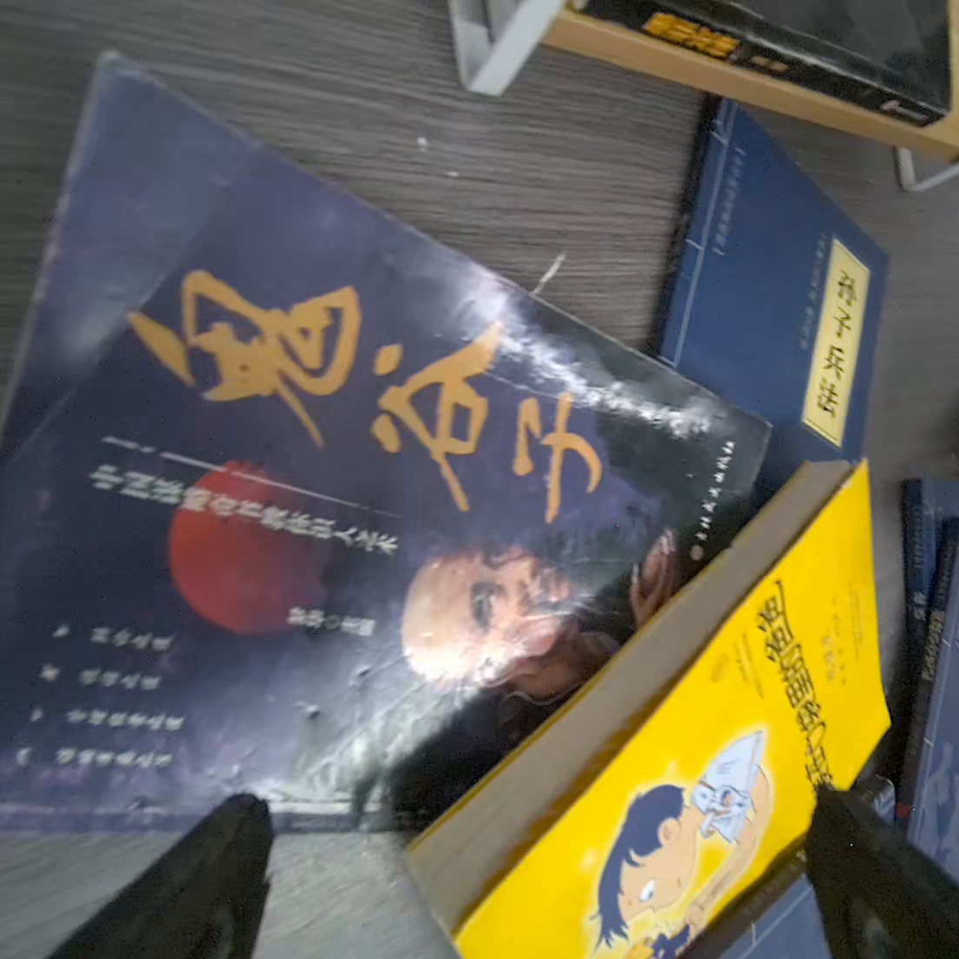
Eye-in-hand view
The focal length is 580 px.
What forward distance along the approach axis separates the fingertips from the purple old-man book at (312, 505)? approx. 68 mm
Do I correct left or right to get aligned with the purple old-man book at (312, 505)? left
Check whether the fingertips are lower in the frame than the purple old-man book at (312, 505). yes
